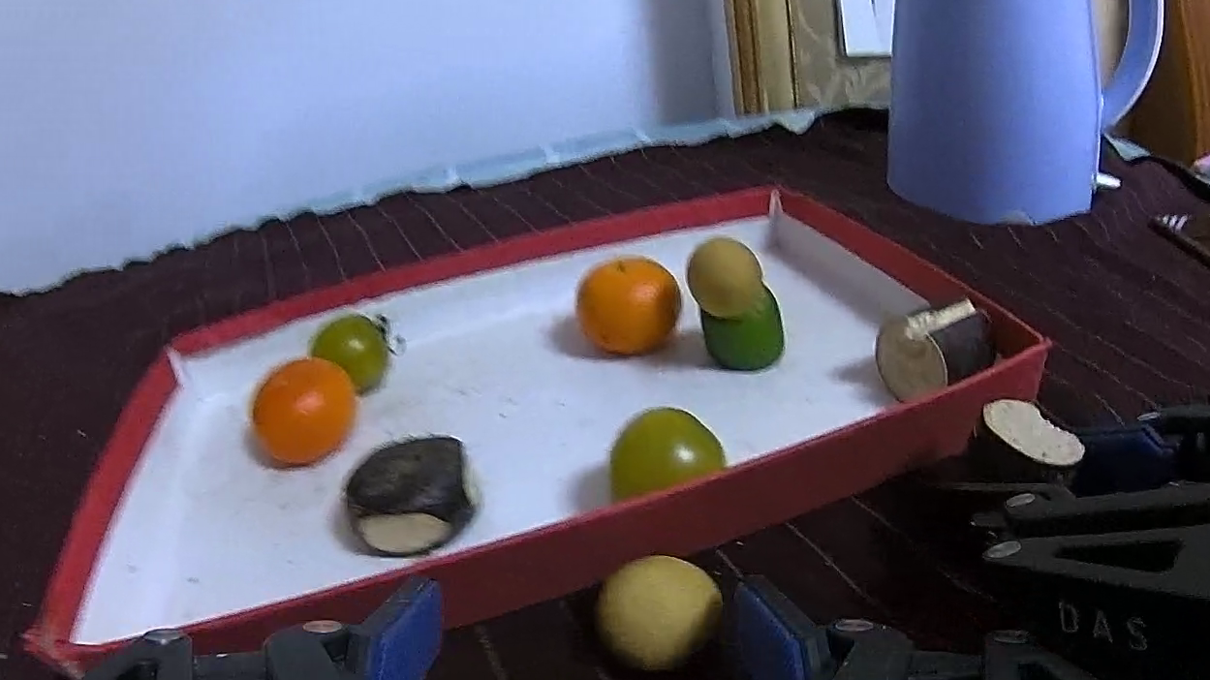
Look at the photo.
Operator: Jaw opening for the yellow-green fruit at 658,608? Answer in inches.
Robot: 1
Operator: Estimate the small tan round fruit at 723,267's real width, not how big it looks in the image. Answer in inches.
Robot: 1
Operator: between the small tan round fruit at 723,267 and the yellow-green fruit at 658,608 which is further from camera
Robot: small tan round fruit
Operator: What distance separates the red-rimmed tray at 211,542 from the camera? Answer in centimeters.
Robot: 23
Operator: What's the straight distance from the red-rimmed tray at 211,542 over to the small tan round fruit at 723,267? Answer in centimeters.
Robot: 21
